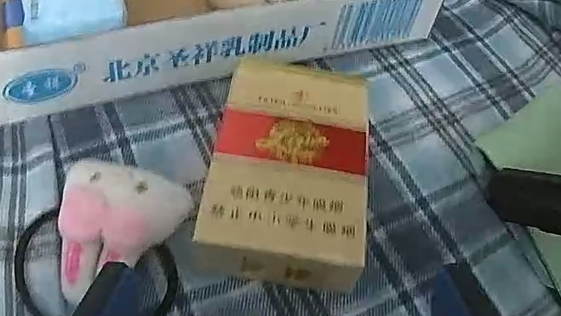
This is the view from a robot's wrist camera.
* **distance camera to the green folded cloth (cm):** 18.9
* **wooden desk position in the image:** wooden desk not visible
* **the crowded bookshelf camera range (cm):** not found
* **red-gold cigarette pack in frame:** yes
